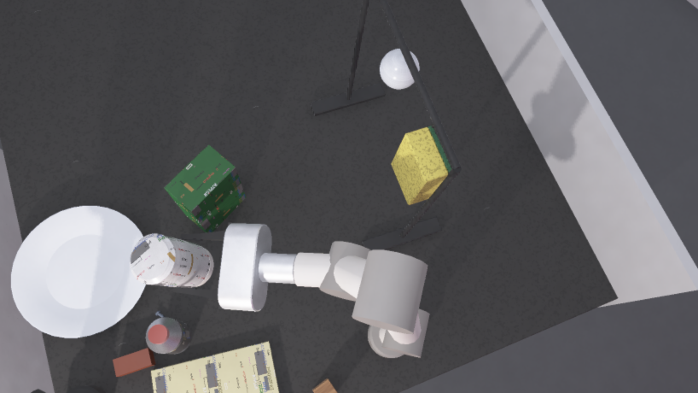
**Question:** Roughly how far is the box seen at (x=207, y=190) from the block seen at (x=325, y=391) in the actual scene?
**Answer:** approximately 39.6cm

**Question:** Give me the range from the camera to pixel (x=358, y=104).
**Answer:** approximately 108.6cm

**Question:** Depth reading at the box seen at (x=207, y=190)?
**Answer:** approximately 82.4cm

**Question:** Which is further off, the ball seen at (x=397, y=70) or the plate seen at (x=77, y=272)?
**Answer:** the plate

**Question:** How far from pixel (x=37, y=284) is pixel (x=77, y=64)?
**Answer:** approximately 45.9cm

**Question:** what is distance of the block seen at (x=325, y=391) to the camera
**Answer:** approximately 86.9cm

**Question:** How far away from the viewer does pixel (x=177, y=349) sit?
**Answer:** approximately 84.8cm

